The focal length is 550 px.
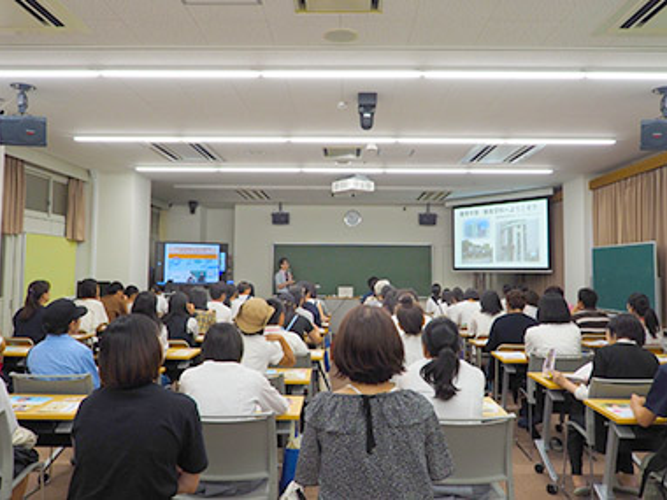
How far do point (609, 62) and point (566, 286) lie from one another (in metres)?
5.89

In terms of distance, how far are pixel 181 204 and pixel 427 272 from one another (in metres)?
5.93

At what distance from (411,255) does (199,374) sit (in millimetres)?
10435

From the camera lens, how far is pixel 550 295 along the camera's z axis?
4561 millimetres

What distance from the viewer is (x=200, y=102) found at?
5389 millimetres

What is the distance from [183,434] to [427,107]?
173 inches

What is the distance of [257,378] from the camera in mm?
2592

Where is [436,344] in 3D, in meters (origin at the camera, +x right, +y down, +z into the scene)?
(0.49, 0.45, 2.63)

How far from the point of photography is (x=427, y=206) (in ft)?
41.6

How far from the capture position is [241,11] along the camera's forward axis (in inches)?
142

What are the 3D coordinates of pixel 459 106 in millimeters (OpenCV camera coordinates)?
(1234, -1413, 5418)

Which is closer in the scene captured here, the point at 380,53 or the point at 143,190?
the point at 380,53

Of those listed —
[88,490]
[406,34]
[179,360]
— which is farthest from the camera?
[179,360]

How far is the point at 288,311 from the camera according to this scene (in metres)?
5.71

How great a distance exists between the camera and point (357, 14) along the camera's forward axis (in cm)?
362

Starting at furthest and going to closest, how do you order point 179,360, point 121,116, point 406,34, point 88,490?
1. point 121,116
2. point 179,360
3. point 406,34
4. point 88,490

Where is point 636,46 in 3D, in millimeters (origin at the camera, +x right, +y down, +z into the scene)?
(2256, -1516, 4089)

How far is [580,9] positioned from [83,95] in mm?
4295

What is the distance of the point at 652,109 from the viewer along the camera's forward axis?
5.51m

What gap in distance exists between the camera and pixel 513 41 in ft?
13.2

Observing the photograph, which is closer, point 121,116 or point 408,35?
point 408,35

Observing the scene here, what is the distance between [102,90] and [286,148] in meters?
2.62

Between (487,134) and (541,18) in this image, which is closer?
(541,18)
